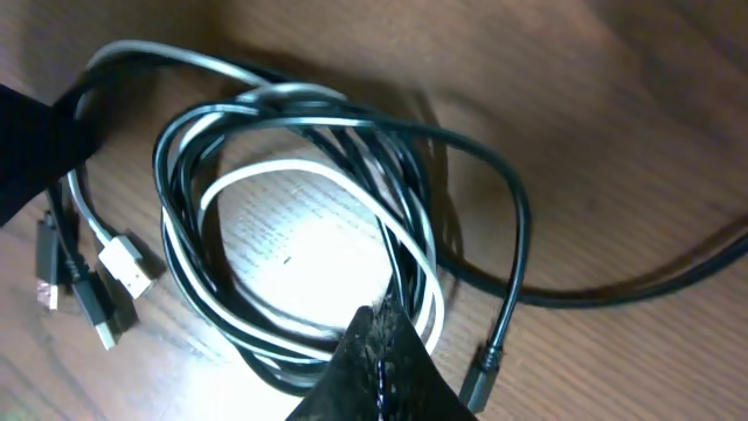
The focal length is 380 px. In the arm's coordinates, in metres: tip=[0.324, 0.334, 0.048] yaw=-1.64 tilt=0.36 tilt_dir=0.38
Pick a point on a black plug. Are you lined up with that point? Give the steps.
Black plug: pixel (479, 377)
Going straight down, the gripper lands at: (390, 291)
Offset right in the image ≈ 0.033 m
Offset up in the image ≈ -0.034 m
Image right, in the arm's axes = (cos(yaw), sin(yaw)) = (cos(-1.64), sin(-1.64)) = (-0.069, -0.998)
Image up, in the arm's axes = (-sin(yaw), cos(yaw)) = (0.998, -0.069)
Move = offset right × image right + offset up × image up = 0.033 × (-0.069, -0.998) + (-0.034) × (0.998, -0.069) = (-0.036, -0.031) m
Goal = tip + move = (0.324, 0.334) + (-0.036, -0.031) = (0.288, 0.303) m
Distance to move = √((-0.036)² + (-0.031)²) = 0.048 m
Lined up (within 0.02 m)? 0.048 ≥ 0.02, so no
